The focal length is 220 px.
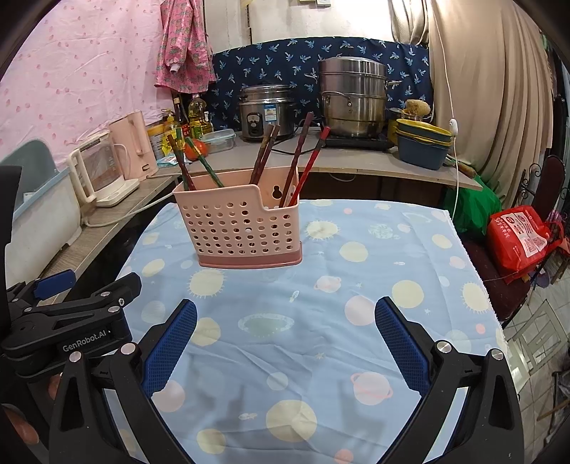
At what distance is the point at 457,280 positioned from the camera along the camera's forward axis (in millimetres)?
289

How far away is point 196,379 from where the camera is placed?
8.42 inches

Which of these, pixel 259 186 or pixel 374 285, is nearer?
pixel 374 285

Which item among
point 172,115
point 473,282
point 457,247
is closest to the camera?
point 473,282

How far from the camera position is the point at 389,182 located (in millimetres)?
733

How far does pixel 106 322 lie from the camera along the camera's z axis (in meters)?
0.076

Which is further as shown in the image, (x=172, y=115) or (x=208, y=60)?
(x=172, y=115)

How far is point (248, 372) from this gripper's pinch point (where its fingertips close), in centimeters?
15.9

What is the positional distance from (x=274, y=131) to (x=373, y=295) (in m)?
0.281

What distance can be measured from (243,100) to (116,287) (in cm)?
94.4

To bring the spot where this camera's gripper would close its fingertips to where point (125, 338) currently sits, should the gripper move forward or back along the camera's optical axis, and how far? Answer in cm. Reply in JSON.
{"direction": "back", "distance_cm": 4.5}

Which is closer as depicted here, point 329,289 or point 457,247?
point 329,289

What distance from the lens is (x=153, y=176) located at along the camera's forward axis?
0.645m

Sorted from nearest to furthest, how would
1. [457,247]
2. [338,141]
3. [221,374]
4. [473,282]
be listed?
[221,374]
[473,282]
[457,247]
[338,141]

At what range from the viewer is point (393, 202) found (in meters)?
0.498

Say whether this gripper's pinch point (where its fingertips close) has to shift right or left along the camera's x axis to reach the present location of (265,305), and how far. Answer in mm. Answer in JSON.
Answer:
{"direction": "left", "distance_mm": 30}

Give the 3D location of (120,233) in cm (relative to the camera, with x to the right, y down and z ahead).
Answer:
(-52.7, -2.2, 55.4)

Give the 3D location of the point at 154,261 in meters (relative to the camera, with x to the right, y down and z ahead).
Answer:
(-0.270, 0.043, 0.393)

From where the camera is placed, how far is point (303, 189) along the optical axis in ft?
2.555

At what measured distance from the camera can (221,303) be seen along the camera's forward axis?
1.008 feet

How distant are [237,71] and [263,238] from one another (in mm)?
1097

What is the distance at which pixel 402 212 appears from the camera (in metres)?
0.461

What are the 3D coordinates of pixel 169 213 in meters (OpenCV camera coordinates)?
(-0.315, -0.071, 0.533)

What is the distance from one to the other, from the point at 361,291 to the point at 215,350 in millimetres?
219

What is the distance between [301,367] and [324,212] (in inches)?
13.02

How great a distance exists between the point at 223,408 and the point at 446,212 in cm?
61.6

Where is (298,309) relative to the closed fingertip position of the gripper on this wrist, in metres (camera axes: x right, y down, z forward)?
(0.015, 0.058, 0.161)
